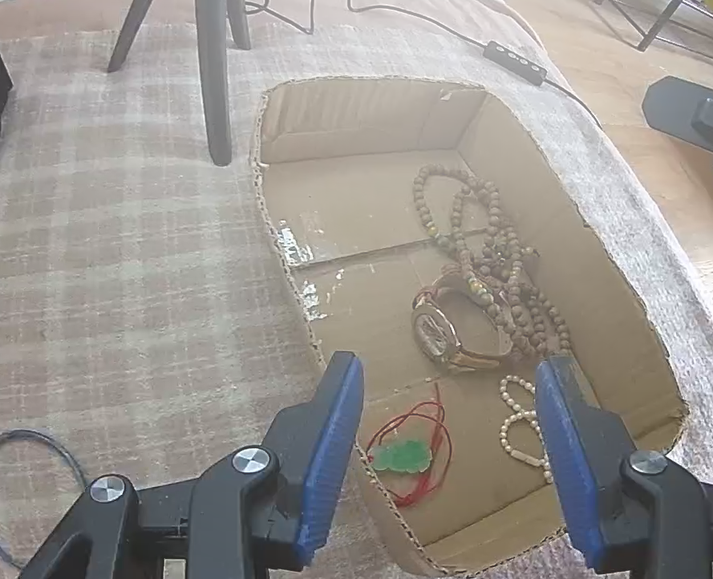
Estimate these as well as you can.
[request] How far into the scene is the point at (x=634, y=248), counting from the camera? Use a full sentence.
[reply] The camera sees the point at (x=634, y=248) at a depth of 359 millimetres.
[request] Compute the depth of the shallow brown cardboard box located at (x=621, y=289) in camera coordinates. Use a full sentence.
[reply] From the viewpoint of this photo, the shallow brown cardboard box located at (x=621, y=289) is 254 millimetres away.
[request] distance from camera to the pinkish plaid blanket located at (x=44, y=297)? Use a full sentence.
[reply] From the viewpoint of this photo, the pinkish plaid blanket located at (x=44, y=297) is 235 millimetres away.
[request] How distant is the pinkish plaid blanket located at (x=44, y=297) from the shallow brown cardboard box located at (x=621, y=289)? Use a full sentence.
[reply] The distance from the shallow brown cardboard box located at (x=621, y=289) to the pinkish plaid blanket located at (x=44, y=297) is 325 millimetres.
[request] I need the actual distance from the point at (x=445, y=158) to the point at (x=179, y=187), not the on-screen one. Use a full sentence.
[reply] The distance separating the point at (x=445, y=158) and the point at (x=179, y=187) is roughly 189 millimetres.
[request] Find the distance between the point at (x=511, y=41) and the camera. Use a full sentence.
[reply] From where the picture was taken, the point at (x=511, y=41) is about 496 millimetres away.
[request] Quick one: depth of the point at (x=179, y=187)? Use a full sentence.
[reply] Measured from the camera, the point at (x=179, y=187) is 292 millimetres away.
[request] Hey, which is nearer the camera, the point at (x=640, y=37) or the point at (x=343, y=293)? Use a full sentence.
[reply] In the depth comparison of the point at (x=640, y=37) and the point at (x=343, y=293), the closer one is the point at (x=343, y=293).
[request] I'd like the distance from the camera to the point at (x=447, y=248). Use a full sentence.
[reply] The camera sees the point at (x=447, y=248) at a depth of 302 millimetres.
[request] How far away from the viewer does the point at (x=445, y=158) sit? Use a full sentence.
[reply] Looking through the camera, the point at (x=445, y=158) is about 349 millimetres away.
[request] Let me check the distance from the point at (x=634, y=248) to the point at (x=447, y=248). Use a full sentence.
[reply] The Euclidean distance from the point at (x=634, y=248) to the point at (x=447, y=248) measures 179 millimetres.
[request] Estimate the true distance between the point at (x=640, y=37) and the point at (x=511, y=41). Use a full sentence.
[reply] The direct distance between the point at (x=640, y=37) and the point at (x=511, y=41) works out to 1500 millimetres.
